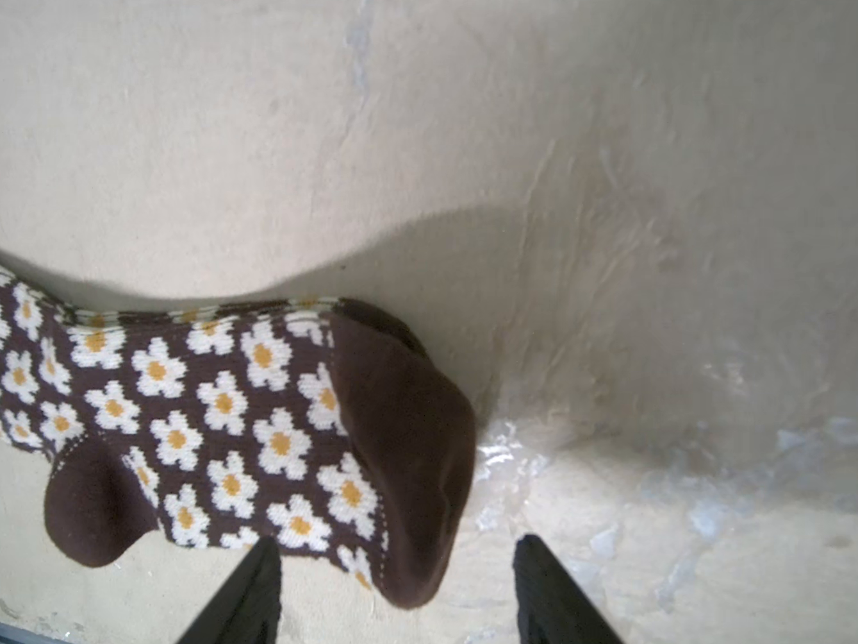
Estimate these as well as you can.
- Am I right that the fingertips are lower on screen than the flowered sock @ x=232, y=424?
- Yes.
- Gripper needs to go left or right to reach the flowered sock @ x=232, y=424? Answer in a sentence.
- To line up with the flowered sock @ x=232, y=424, the gripper must shift left.
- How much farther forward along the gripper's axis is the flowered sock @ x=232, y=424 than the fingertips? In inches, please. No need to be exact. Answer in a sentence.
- Depth-wise, along the approach, the flowered sock @ x=232, y=424 lies in front of the fingers by 2 inches.
